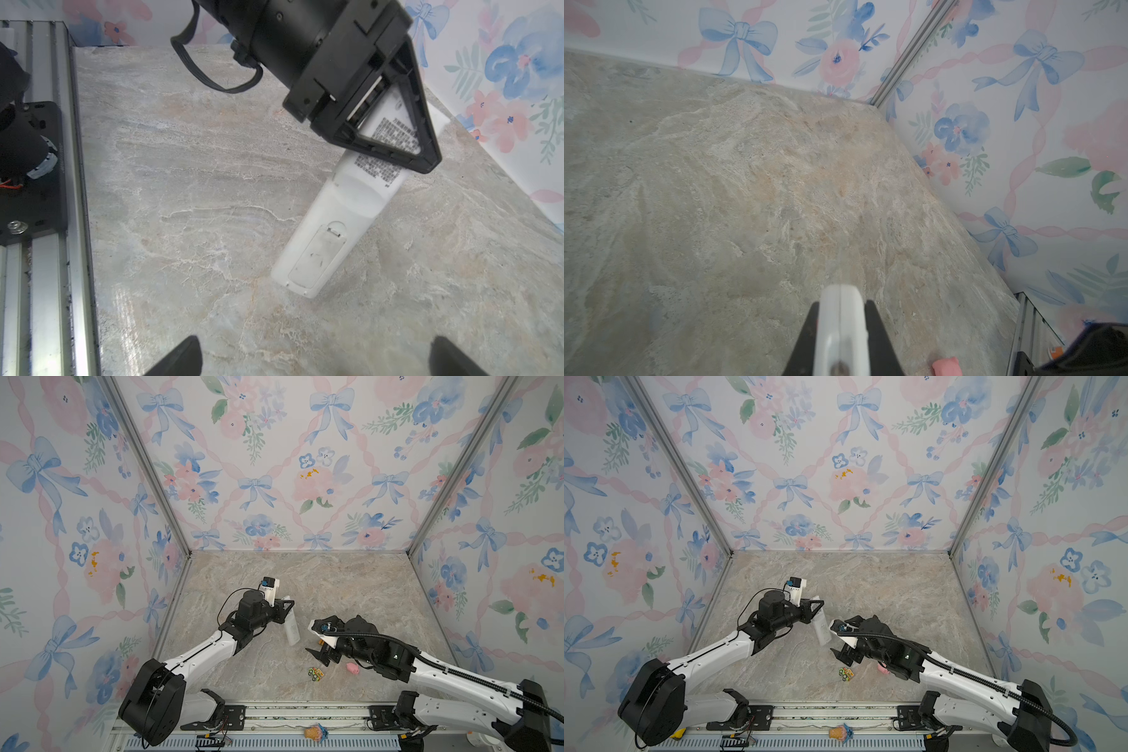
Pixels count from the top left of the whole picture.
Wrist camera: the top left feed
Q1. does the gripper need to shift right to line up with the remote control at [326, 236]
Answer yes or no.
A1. yes

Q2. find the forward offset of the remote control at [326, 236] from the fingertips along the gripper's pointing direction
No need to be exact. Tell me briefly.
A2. Around 102 millimeters forward.

